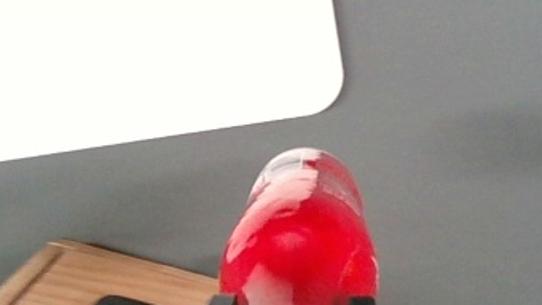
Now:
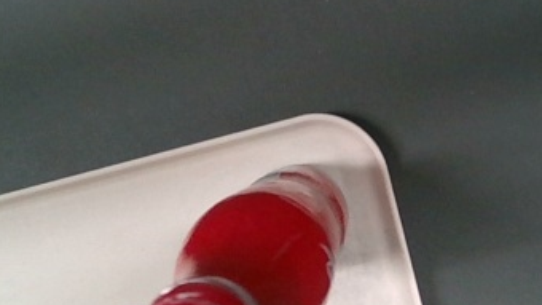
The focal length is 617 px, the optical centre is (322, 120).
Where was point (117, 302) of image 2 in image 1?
out of view
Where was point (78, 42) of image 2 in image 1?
out of view
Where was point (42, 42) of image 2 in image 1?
out of view
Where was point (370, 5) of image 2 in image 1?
out of view
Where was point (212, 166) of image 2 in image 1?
out of view
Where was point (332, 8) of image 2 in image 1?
out of view
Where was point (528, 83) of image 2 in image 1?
out of view
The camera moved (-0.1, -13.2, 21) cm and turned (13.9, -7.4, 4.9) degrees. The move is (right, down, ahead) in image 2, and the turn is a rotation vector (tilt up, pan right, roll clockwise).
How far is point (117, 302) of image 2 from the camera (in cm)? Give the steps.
Same point in image 1: out of view, so can't triangulate
Depth by eye: about 31.8 cm
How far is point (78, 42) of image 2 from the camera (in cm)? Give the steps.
Same point in image 1: out of view, so can't triangulate
Depth by eye: about 31.9 cm
